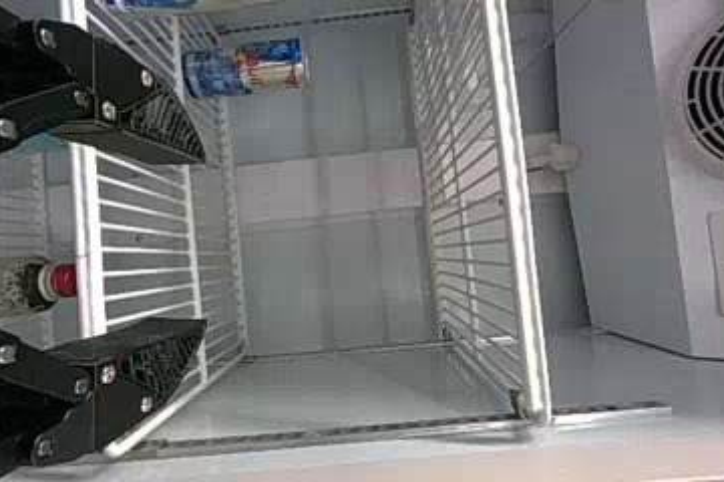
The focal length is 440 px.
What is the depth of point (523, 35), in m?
0.610
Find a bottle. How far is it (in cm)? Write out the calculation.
Location: (27, 282)
Endpoints: (29, 258), (29, 314)
Apparent size = 314 - 258 = 56 px
Real size ≈ 6.2 cm
Distance = focal length · real size / apparent size = 440 · 6.2 / 56 = 48.7 cm
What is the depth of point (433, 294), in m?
0.632
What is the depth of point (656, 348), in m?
0.458
